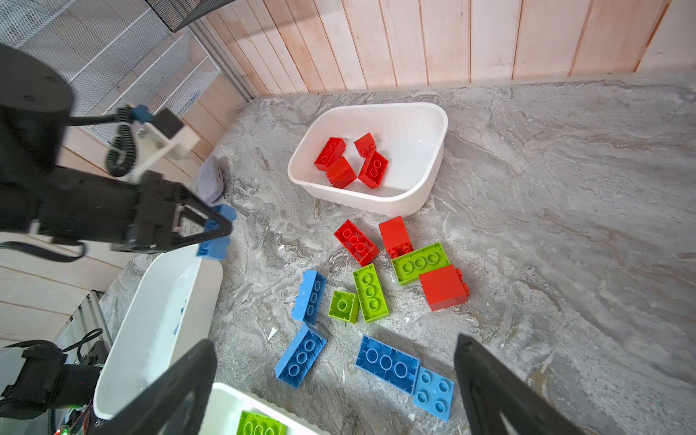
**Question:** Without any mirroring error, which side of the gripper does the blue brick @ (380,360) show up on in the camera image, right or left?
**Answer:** Right

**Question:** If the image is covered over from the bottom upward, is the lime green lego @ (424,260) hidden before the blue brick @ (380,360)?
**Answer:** No

